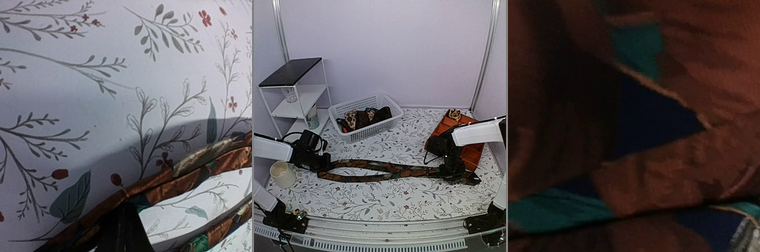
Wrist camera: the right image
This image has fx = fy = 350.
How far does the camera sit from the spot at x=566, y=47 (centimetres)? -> about 5.4 cm
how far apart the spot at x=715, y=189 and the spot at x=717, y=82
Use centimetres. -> about 2.6 cm
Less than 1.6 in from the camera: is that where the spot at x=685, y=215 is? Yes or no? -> no
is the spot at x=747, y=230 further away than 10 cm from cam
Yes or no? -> no
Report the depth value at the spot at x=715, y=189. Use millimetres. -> about 76 mm
